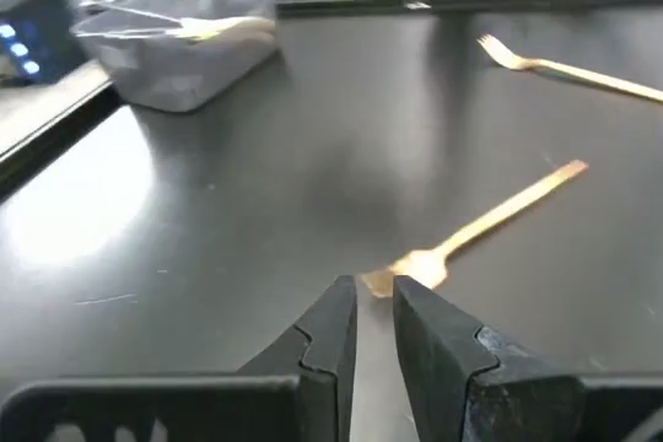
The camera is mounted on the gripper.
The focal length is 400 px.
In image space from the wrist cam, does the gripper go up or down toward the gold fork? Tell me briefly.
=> Needs to go up.
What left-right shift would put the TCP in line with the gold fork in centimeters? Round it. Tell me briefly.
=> 16 cm to the right, more or less.
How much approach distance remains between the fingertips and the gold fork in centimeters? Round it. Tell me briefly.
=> Around 33 cm to go.
